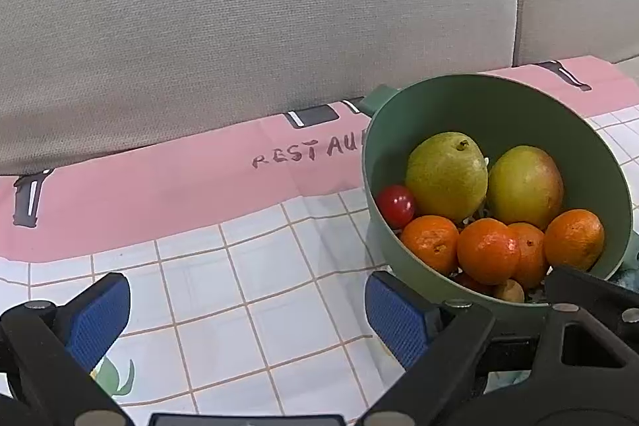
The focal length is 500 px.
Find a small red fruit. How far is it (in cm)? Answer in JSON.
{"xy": [395, 203], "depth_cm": 32.3}
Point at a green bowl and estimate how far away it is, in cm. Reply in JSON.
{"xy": [502, 114], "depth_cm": 35.1}
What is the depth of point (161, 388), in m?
0.27
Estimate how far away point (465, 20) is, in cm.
46.8
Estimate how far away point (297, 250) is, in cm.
33.6
